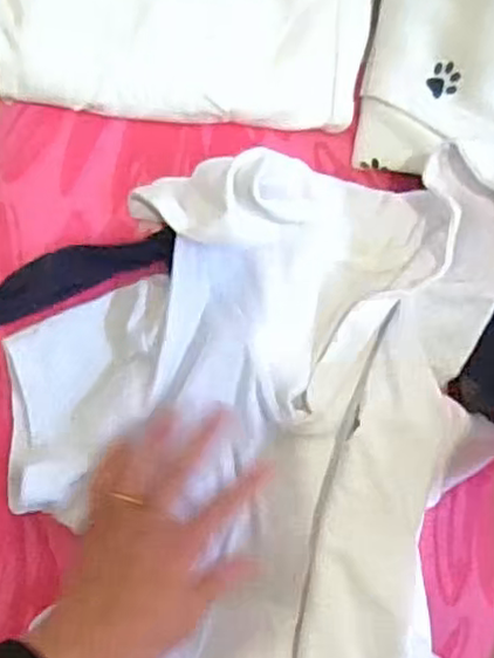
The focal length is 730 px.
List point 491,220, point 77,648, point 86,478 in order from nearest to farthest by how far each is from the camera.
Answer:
point 77,648, point 86,478, point 491,220

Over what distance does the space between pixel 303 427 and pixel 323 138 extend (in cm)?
20.0

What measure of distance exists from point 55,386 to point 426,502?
0.25m

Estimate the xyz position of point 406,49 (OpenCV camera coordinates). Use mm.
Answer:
(100, -174, 527)

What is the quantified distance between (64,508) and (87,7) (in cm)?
31.9

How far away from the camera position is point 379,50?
533mm

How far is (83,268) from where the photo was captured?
49.8cm

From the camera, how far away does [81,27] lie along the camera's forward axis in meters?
0.50

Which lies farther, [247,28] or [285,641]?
[247,28]

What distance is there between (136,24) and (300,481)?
315 mm

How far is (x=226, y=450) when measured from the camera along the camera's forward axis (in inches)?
18.52

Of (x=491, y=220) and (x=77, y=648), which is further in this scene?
(x=491, y=220)

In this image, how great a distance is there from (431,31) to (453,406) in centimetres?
24.0

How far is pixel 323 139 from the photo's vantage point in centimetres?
53.8

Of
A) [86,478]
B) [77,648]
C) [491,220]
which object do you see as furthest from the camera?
[491,220]

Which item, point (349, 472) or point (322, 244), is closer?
point (349, 472)

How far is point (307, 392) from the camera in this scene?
19.22 inches

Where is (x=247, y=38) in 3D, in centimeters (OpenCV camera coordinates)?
(-0.2, -18.4, 52.2)

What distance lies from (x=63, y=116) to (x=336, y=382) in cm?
25.2

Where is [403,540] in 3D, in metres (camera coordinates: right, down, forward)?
(0.098, 0.134, 0.452)

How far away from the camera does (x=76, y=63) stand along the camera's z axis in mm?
502

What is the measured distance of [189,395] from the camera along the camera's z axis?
1.551ft

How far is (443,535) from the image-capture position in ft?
1.62
